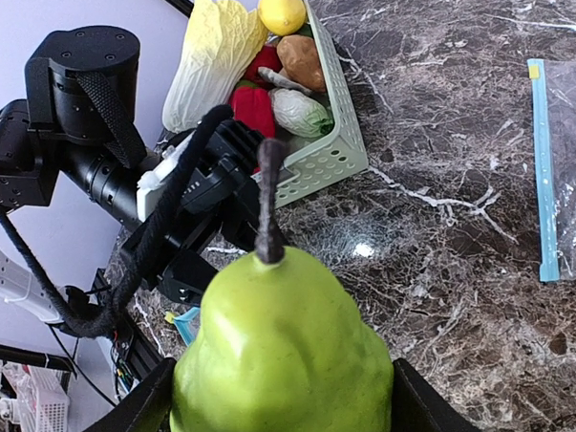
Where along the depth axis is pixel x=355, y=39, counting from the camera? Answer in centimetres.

Around 42.4 centimetres

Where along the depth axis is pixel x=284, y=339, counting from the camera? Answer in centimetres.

Around 6.2 centimetres

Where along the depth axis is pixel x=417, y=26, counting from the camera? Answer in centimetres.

Around 36.1 centimetres

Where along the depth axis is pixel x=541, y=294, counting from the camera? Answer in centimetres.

Around 20.2 centimetres

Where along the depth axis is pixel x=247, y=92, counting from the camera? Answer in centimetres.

Around 38.5 centimetres

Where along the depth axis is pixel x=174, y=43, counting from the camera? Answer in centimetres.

Around 75.5 centimetres

